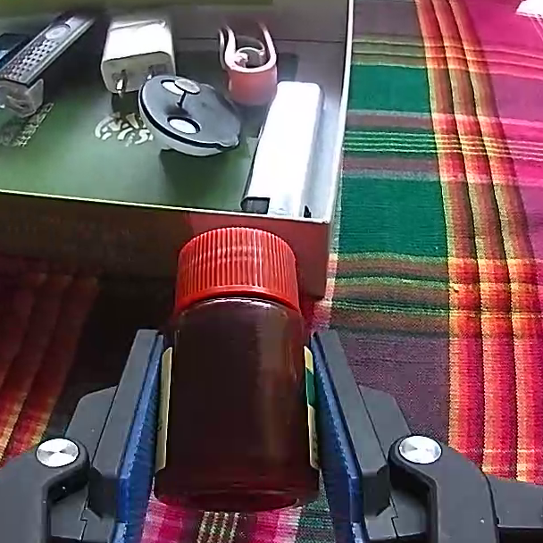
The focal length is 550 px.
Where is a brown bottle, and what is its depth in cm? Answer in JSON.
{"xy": [236, 418], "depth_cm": 9.1}
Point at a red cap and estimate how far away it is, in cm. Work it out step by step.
Location: (231, 260)
Opposite edges: (178, 270), (296, 268)
Size in pixels = sqrt((296 - 178)**2 + (270 - 268)**2) = 118 px
Physical size ~ 2.5 cm
Distance = focal length * physical size / size in pixels = 550 * 2.5 / 118 = 11.7 cm
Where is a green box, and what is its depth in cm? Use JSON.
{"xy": [18, 196], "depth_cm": 16.2}
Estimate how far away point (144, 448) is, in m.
0.09
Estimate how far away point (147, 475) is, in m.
0.09
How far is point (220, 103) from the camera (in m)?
0.22
